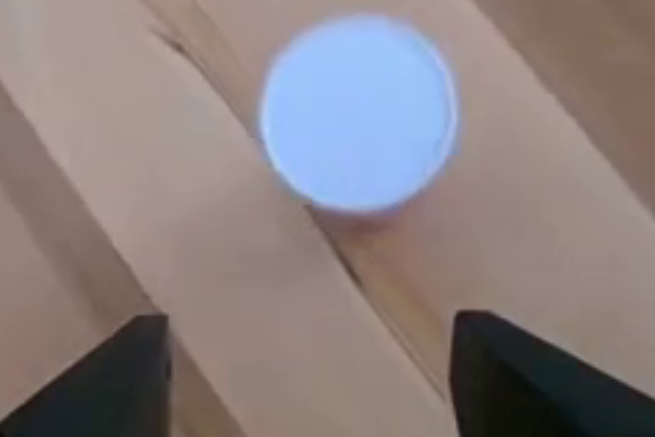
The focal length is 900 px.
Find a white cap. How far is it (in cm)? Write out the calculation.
Position in the image: (363, 92)
Edges: (288, 183), (429, 43)
Size in pixels = √((429 − 288)² + (183 − 43)²) = 199 px
Physical size ≈ 2.6 cm
Depth = focal length × physical size ÷ size in pixels = 900 × 2.6 ÷ 199 = 11.8 cm
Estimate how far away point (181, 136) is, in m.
0.18
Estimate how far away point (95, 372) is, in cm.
8.7
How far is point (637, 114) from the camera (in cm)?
17.1
